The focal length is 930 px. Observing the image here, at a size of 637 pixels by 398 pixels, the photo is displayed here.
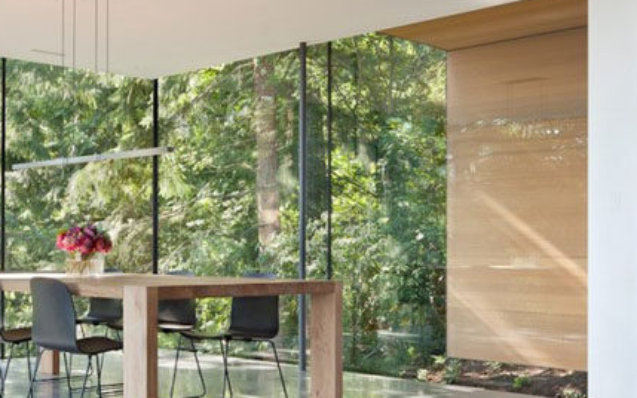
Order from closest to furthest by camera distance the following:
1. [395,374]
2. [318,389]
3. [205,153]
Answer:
1. [318,389]
2. [395,374]
3. [205,153]

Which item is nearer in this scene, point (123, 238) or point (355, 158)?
point (355, 158)

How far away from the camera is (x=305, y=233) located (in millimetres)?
7427

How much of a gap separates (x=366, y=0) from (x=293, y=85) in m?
1.79

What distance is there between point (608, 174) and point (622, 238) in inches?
15.5

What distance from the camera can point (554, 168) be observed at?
665cm

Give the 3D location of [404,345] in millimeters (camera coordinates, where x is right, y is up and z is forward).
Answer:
(663, -1126, 7095)

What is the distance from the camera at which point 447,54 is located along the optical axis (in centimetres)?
739

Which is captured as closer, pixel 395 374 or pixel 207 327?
pixel 395 374

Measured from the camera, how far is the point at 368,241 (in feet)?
23.9

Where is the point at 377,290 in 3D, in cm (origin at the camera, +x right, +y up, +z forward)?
(46, -71, 722)

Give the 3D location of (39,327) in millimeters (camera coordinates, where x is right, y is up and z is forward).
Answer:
(-1457, -677, 4990)

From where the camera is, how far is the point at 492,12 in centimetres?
629

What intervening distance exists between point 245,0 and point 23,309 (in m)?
3.94

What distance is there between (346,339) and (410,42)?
240 centimetres

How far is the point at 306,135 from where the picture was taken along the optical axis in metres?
7.51

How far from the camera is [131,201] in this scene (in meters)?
8.94

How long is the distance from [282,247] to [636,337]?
329 cm

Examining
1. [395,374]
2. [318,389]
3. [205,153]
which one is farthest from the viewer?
[205,153]

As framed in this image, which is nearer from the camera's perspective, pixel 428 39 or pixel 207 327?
pixel 428 39

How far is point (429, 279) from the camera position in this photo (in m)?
7.22

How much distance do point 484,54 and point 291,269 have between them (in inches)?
90.2

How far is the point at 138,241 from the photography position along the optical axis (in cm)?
885
